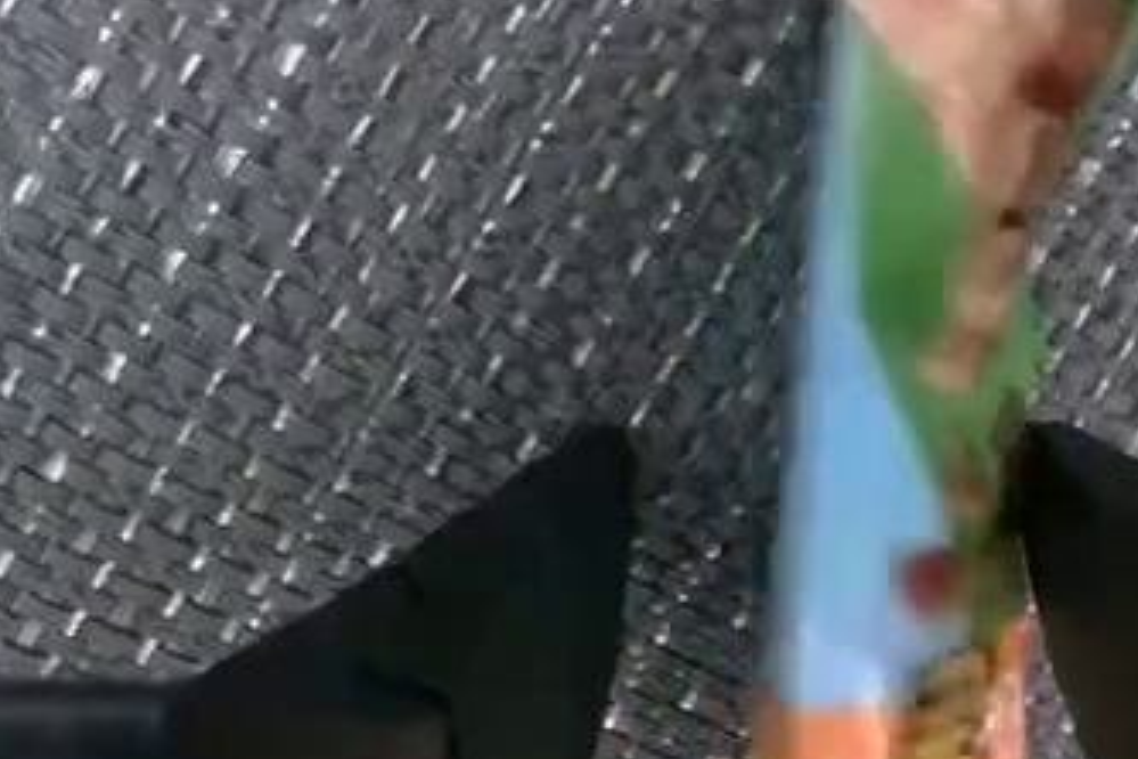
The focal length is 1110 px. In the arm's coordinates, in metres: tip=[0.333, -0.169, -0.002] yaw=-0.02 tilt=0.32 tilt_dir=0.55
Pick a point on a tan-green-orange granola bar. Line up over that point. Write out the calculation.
Tan-green-orange granola bar: pixel (948, 312)
Going straight down, the gripper lands at: (834, 481)
Offset right in the image: about 0.005 m
Offset up in the image: about 0.019 m
Image right, in the arm's axes = (cos(yaw), sin(yaw)) = (cos(-0.02), sin(-0.02)) = (1.000, -0.020)
Image up, in the arm's axes = (-sin(yaw), cos(yaw)) = (0.020, 1.000)
Move = offset right * image right + offset up * image up = 0.005 * (1.000, -0.020) + 0.019 * (0.020, 1.000) = (0.005, 0.019) m
Goal = tip + move = (0.333, -0.169) + (0.005, 0.019) = (0.338, -0.150) m
Distance to move = sqrt(0.005^2 + 0.019^2) = 0.01965 m
Lined up to begin with (within 0.02 m)? 0.01965 < 0.02, so yes
